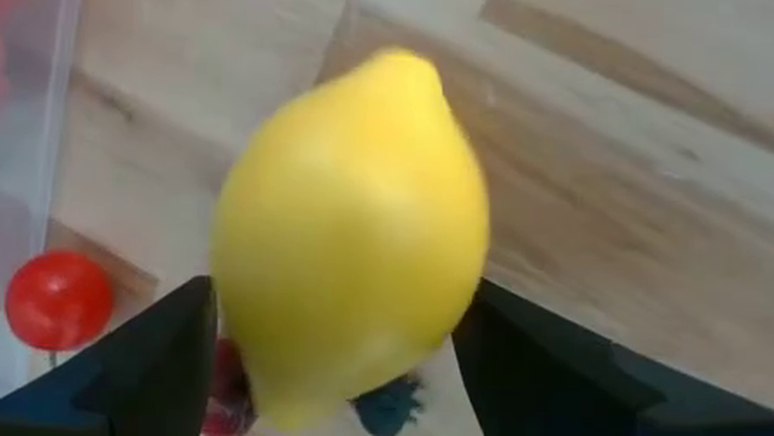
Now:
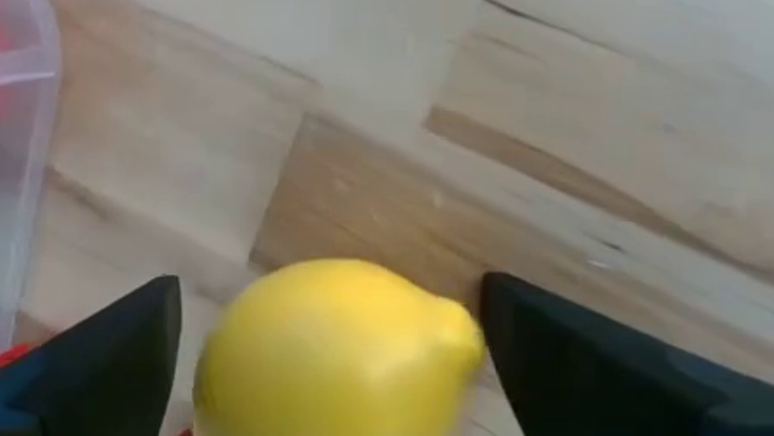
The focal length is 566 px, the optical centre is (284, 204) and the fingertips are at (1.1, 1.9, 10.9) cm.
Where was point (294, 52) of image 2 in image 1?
out of view
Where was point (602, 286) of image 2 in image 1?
[669, 198]
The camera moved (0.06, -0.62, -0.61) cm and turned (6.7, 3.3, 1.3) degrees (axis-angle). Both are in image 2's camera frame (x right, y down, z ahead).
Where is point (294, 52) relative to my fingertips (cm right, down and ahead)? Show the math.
In image 1: out of view, so can't triangulate
Depth ≈ 10.5 cm
Right of the camera = (x − centre x) × depth ÷ focal length = (294 − 284) × 10.5 ÷ 566 = 0.2 cm
Down from the camera = (y − centre y) × depth ÷ focal length = (52 − 204) × 10.5 ÷ 566 = -2.8 cm
From the fingertips = (right, down, depth) − fingertips = (0.2, -2.8, 10.5) − (1.1, 1.9, 10.9) = (-0.9, -4.7, -0.4) cm
Is that point where the fingertips would close? no
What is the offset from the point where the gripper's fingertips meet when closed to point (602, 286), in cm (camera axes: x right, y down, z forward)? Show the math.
In image 1: (669, 198)
Lens distortion: small
Corrected for the turn = (669, 198) rotated by (-6.7, -3.3, -1.3) degrees = (625, 255)
Disparity in y = 255 − 286 = -31 px
Pixels from centre = 255 − 204 = 51 px
Depth = (focal length × move down − pixels from centre × move ahead) ÷ disparity = (566 × (-0.62) − 51 × (-0.61)) ÷ (-31) = (-350.92 − (-31.11)) ÷ (-31) = -319.81 ÷ (-31) = 10.3 cm
Right of the camera = (x − centre x) × depth ÷ focal length = (602 − 284) × 10.3 ÷ 566 = 5.8 cm
Down from the camera = (y − centre y) × depth ÷ focal length = (286 − 204) × 10.3 ÷ 566 = 1.5 cm
From the fingertips = (right, down, depth) − fingertips = (5.8, 1.5, 10.3) − (1.1, 1.9, 10.9) = (4.7, -0.4, -0.6) cm
Is that point where the fingertips would close? maybe
